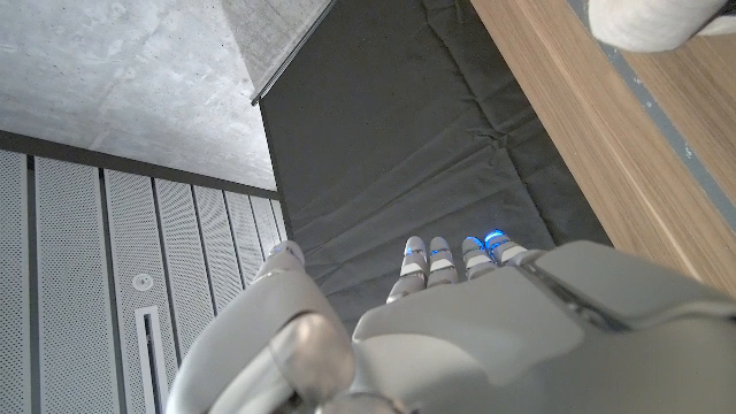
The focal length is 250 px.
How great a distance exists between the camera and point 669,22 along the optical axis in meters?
0.11

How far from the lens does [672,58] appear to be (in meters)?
0.20

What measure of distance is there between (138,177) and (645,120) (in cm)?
179.3

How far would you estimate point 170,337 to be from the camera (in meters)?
1.15

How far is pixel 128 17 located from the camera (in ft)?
2.73

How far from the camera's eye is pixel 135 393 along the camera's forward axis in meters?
0.99

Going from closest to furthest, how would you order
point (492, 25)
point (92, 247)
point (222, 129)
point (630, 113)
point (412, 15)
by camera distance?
point (630, 113) → point (492, 25) → point (412, 15) → point (92, 247) → point (222, 129)

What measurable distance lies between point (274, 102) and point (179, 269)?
2.971ft

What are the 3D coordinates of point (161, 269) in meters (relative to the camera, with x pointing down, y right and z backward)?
(0.221, -0.999, -1.227)

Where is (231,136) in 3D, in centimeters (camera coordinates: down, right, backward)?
(-42.5, -76.1, -141.1)

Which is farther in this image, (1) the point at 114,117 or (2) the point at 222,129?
(2) the point at 222,129

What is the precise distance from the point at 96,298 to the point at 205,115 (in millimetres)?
833

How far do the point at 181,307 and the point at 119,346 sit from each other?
251 millimetres

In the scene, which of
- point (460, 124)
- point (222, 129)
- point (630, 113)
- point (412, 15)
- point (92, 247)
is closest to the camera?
point (630, 113)

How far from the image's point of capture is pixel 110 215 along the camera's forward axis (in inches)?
45.38

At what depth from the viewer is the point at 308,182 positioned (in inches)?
38.02

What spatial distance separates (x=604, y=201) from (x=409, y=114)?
50.5 centimetres

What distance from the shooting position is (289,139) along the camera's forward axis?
1052 mm

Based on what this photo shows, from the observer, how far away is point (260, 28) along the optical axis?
99.1 centimetres

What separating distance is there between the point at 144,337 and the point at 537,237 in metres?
1.48

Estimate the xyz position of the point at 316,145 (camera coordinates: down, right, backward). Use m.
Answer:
(-0.258, -0.198, -0.962)

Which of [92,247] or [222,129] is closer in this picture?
[92,247]
